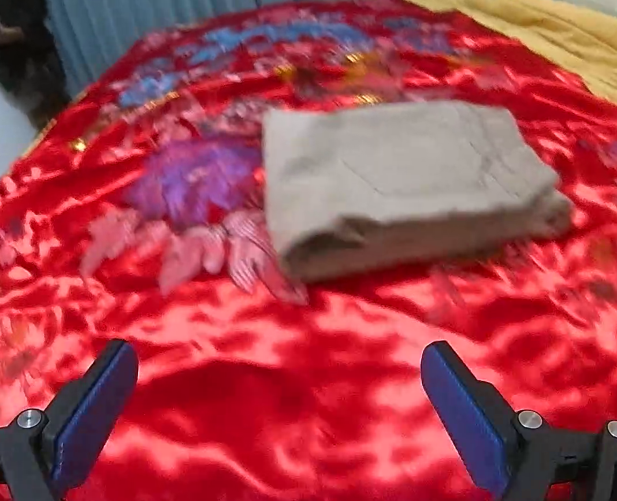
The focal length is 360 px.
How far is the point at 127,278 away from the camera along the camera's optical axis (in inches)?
11.91

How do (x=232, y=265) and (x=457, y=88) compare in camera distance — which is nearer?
(x=232, y=265)

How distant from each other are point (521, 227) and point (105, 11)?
2.662 m

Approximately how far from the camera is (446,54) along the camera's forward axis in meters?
0.638

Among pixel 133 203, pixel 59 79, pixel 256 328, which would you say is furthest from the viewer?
pixel 59 79

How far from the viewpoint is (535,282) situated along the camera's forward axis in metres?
0.255

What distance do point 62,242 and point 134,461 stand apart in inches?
11.72

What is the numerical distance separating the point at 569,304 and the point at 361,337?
7.10 inches

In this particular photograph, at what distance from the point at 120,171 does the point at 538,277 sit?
0.495 m

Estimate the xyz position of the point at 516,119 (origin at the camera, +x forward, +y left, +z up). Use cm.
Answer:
(45.0, -32.1, 19.4)

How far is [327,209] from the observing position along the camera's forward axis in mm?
289

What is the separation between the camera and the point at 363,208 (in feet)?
0.950

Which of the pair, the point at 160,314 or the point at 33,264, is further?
the point at 33,264

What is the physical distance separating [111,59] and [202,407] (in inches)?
105.06

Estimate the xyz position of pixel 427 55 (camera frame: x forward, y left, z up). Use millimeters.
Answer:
(633, -255, 402)

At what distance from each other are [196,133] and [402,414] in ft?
1.434

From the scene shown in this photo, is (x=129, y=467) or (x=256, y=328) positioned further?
(x=256, y=328)

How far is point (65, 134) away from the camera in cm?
61.9

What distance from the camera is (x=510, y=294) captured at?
9.85 inches

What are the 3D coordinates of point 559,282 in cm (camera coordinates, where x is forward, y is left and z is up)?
(25.0, -21.7, -2.9)

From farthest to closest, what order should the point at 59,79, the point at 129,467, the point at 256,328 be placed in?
the point at 59,79 > the point at 256,328 > the point at 129,467

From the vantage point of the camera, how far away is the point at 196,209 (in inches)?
14.36

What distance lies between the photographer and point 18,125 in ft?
5.827
